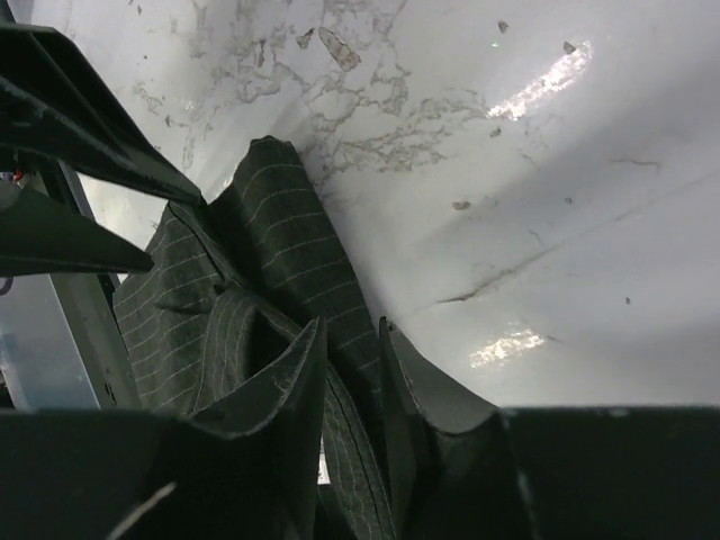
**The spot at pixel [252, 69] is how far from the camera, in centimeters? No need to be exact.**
22 cm

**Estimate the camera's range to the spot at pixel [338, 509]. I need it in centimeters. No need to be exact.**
20 cm

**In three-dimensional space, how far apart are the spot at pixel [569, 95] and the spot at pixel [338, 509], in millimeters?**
192 mm

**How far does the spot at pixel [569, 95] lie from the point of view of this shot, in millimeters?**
134 mm

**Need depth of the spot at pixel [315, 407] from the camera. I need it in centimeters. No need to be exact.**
12 cm

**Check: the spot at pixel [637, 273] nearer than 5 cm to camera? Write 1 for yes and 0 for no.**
0

